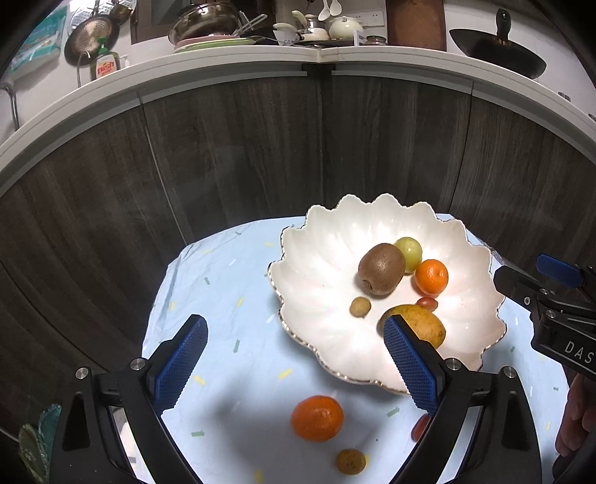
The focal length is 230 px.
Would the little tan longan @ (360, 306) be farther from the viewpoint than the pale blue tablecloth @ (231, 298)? nope
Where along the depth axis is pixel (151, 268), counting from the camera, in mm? 422 millimetres
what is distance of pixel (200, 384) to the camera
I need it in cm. 20.1 centimetres
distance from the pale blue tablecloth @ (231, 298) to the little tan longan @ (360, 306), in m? 0.163 metres
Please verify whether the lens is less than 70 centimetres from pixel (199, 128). yep
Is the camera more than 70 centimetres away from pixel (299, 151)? nope
